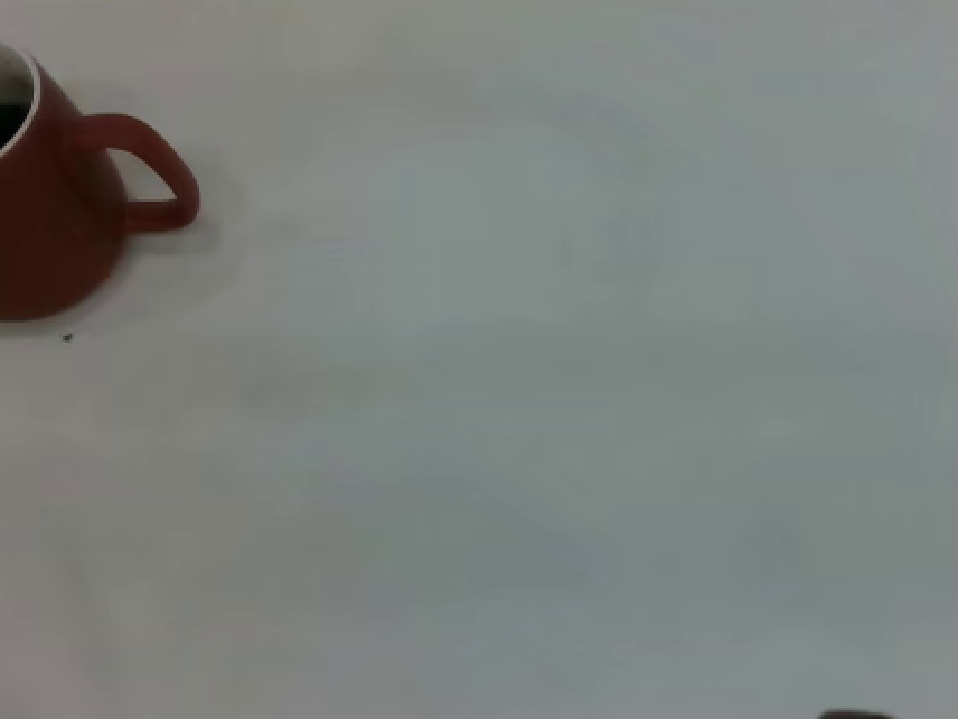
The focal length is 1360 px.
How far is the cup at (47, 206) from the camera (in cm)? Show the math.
Actual span ≈ 10.1 cm
Opposite edges: (47, 75), (47, 314)
Span in the image = 314 - 75 = 239 px
Distance = focal length · actual span / span in the image = 1360 · 10.1 / 239 = 57.5 cm
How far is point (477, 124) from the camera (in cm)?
61.8
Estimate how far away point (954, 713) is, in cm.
47.7
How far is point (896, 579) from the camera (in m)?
0.50
